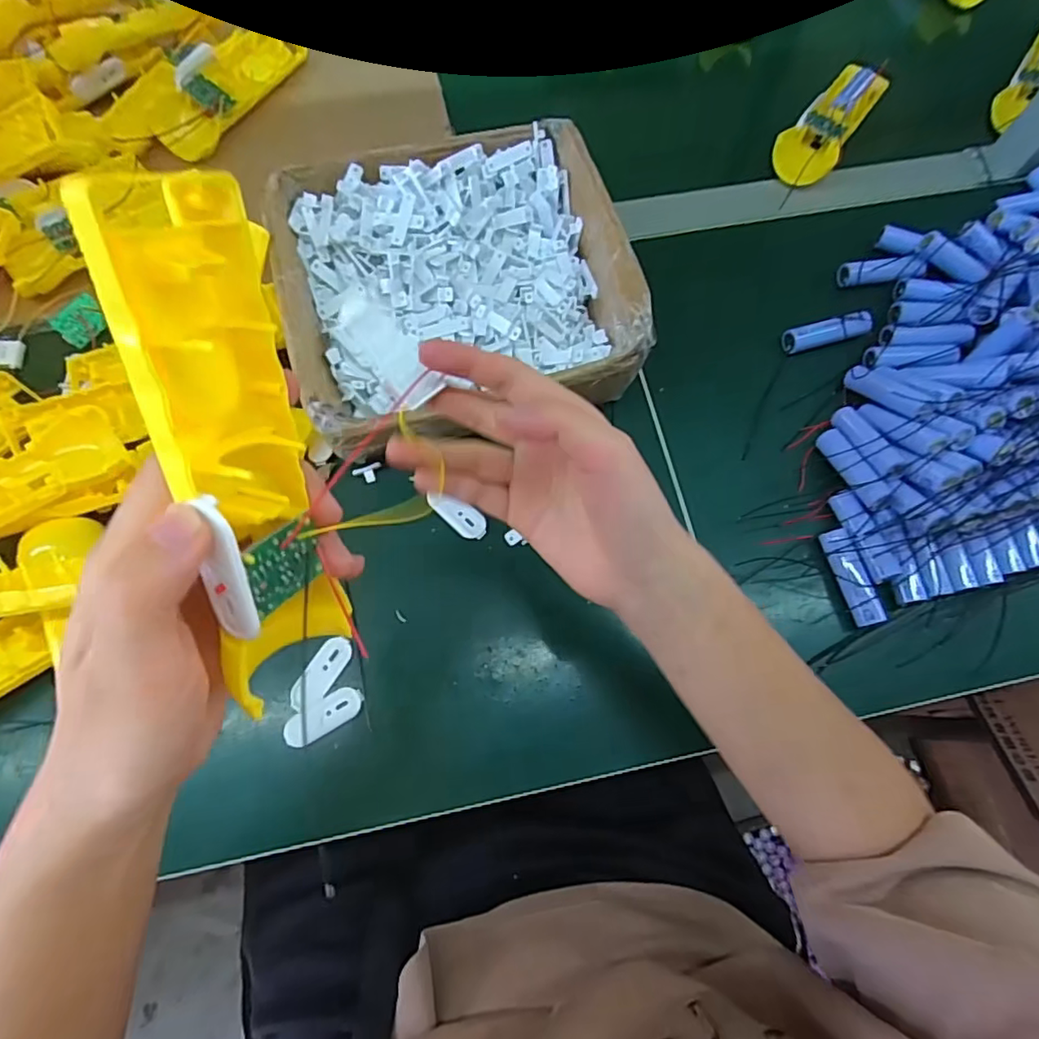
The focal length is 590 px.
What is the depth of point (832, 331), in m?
0.447
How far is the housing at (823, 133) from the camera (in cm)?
51.5
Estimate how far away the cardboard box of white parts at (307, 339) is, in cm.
42.0
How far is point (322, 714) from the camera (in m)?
0.362
